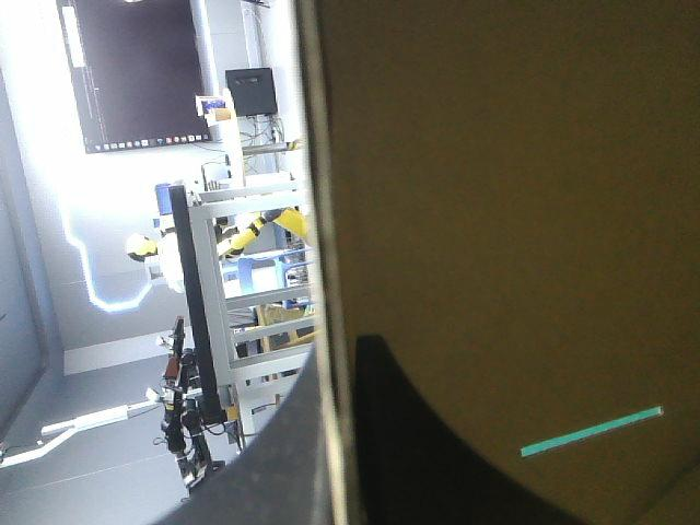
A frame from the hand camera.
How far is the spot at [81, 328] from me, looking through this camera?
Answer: 6.27 meters
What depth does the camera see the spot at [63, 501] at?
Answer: 4.76 meters
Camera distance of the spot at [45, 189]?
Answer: 5.82 meters
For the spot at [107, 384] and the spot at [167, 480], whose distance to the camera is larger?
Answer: the spot at [107, 384]
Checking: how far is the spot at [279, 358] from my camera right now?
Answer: 2.37 meters
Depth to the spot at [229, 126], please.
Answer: 5.37 meters
